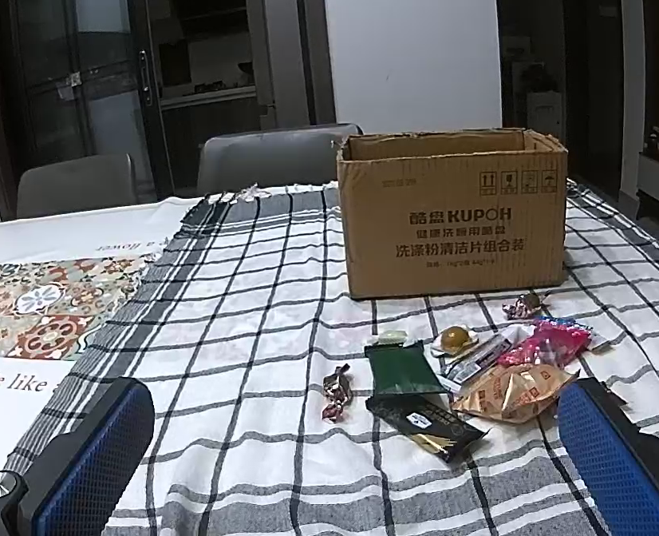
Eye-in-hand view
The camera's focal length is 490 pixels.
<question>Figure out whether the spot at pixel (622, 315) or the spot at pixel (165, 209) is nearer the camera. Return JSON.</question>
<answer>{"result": "spot at pixel (622, 315)"}</answer>
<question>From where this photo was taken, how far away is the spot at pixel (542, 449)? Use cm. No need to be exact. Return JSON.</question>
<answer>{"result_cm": 30}</answer>
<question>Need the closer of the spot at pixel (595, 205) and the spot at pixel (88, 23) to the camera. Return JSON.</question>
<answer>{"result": "spot at pixel (595, 205)"}</answer>
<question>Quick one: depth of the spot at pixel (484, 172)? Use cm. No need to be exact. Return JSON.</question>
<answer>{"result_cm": 45}</answer>
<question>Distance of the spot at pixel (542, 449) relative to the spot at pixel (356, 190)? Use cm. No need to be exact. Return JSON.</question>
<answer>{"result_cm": 29}</answer>
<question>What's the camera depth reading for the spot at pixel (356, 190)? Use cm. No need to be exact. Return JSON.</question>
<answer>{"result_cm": 47}</answer>
